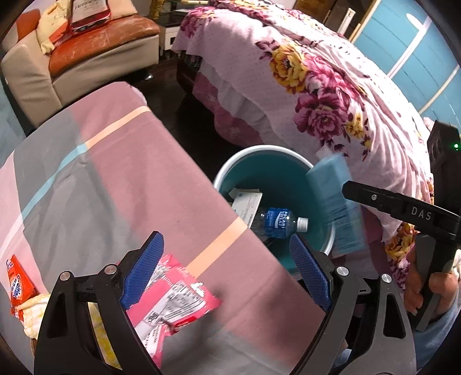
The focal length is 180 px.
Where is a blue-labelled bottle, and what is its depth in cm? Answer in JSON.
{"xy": [281, 222], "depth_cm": 33.6}
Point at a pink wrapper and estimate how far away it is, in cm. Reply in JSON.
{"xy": [173, 306], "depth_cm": 11.7}
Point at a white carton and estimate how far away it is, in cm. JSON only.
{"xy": [248, 203], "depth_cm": 36.3}
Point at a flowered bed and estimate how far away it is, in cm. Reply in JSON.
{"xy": [317, 95], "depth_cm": 29.2}
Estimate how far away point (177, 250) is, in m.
0.163
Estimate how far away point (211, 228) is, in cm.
18.0
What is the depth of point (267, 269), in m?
0.174
